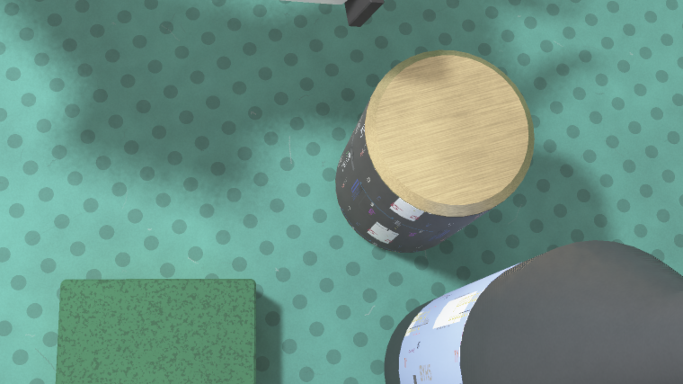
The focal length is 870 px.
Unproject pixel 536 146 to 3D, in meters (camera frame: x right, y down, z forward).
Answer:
(0.110, -0.026, 0.489)

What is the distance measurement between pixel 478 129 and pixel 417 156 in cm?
2.9

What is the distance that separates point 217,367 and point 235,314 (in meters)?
0.03

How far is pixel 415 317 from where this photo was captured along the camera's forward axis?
41.6 cm

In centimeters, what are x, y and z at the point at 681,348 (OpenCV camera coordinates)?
(7.9, 3.6, 20.2)

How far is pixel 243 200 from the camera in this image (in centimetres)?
46.1

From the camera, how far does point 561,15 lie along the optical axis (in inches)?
20.05

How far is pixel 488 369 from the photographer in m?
0.27

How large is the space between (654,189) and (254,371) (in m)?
0.25

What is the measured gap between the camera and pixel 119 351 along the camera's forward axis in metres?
0.40

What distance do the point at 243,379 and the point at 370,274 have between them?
92mm

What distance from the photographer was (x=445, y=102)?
370mm

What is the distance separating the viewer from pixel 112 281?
0.41 meters

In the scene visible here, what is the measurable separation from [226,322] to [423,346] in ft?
0.33

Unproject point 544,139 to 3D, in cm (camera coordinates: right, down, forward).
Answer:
(11.4, -2.9, 49.1)

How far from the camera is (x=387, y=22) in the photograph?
19.44 inches

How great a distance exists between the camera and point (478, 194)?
36.3cm

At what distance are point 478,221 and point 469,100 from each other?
4.71 inches
